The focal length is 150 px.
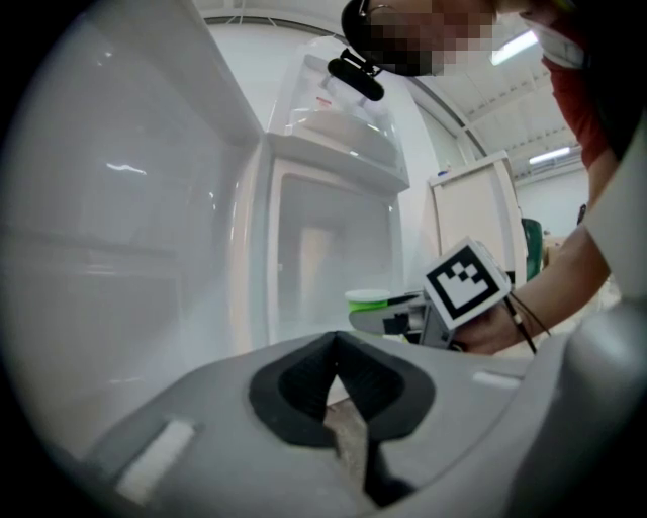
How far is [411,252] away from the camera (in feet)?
2.278

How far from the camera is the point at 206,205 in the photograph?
123mm

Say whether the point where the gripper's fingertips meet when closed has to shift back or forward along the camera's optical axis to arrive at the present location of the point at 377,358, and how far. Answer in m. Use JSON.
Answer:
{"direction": "back", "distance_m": 0.044}

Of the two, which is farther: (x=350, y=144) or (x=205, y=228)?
(x=350, y=144)

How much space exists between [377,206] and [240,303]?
0.306 meters

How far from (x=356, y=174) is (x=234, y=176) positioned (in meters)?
0.207

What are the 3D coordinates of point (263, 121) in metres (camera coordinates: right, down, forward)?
(-0.087, -0.176, 0.152)

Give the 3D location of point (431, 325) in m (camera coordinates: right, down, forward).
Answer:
(0.100, 0.068, 0.128)

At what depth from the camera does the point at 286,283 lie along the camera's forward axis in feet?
1.147

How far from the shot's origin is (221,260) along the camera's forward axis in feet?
0.447

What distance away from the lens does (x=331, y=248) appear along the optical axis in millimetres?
410

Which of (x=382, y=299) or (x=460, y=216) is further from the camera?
(x=460, y=216)

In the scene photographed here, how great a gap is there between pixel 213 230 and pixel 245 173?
0.074m

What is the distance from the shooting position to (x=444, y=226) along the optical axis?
2.543 ft

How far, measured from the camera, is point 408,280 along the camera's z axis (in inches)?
26.25

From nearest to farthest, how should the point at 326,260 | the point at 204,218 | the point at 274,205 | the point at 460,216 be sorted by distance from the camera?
the point at 204,218
the point at 274,205
the point at 326,260
the point at 460,216

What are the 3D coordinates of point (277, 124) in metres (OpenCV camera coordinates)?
(-0.072, -0.182, 0.166)

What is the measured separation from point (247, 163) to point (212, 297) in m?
0.154

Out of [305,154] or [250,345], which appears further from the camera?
[305,154]

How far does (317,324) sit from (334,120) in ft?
1.380

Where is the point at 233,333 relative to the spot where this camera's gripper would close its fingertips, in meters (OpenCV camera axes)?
(-0.111, 0.028, 0.028)

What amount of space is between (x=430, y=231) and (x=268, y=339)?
3.057ft

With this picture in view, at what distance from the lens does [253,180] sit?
154 millimetres

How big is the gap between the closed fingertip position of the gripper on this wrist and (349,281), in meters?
0.313

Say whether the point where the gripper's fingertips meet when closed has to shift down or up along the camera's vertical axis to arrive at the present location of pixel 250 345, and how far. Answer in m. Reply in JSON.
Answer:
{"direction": "down", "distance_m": 0.044}

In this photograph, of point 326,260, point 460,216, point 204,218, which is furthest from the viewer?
point 460,216

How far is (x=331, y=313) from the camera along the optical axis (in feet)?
1.278
